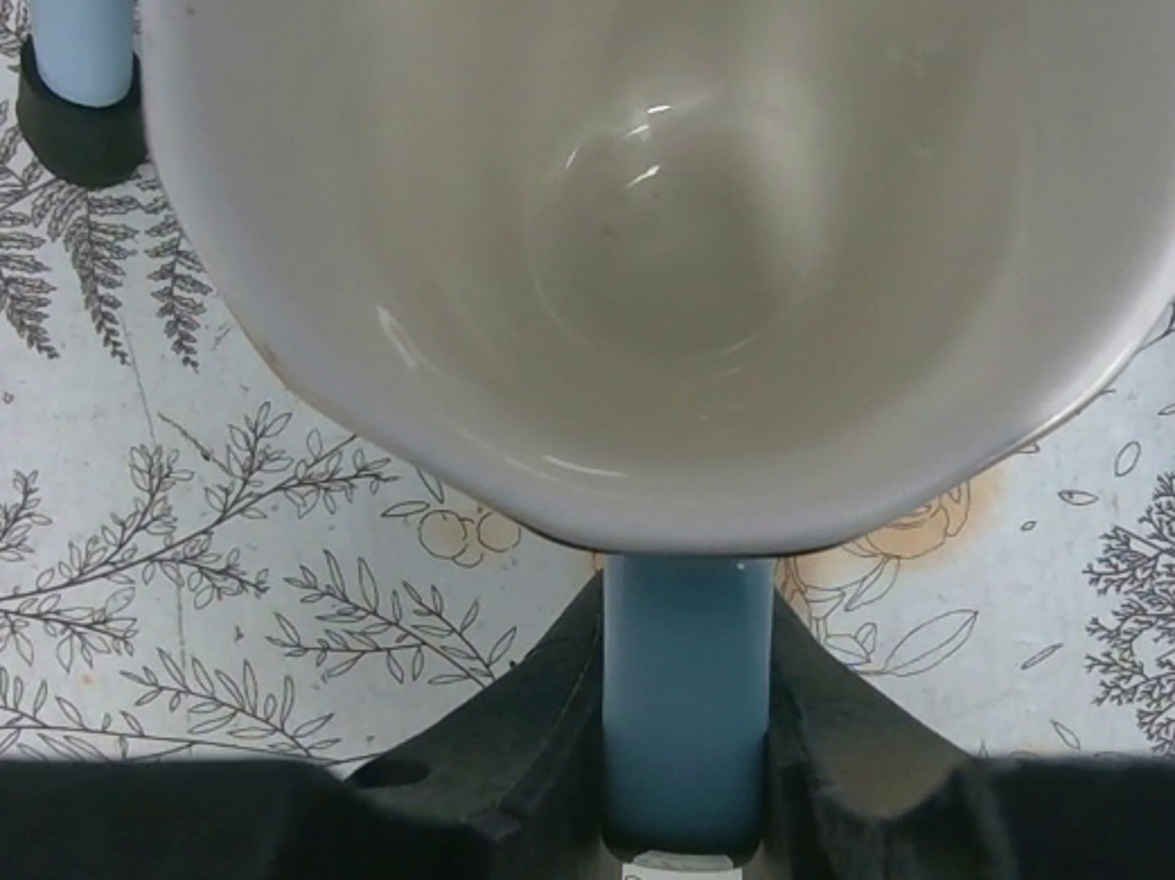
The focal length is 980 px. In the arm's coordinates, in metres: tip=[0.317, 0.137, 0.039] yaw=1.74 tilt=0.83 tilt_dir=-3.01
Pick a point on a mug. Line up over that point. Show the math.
Mug: pixel (702, 210)
Going straight down, the gripper lands at: (682, 591)
Gap right in the picture ≈ 0.002 m
Gap up in the picture ≈ 0.054 m
Picture right, in the arm's axes = (cos(yaw), sin(yaw)) = (cos(1.74), sin(1.74)) = (-0.168, 0.986)
Picture up, in the arm's axes = (-sin(yaw), cos(yaw)) = (-0.986, -0.168)
Move = gap right × picture right + gap up × picture up = 0.002 × (-0.168, 0.986) + 0.054 × (-0.986, -0.168) = (-0.054, -0.007) m
Goal = tip + move = (0.317, 0.137) + (-0.054, -0.007) = (0.263, 0.130) m
Length of the move = √((-0.054)² + (-0.007)²) = 0.054 m
Lined up already (within 0.02 m)? 0.054 ≥ 0.02, so no
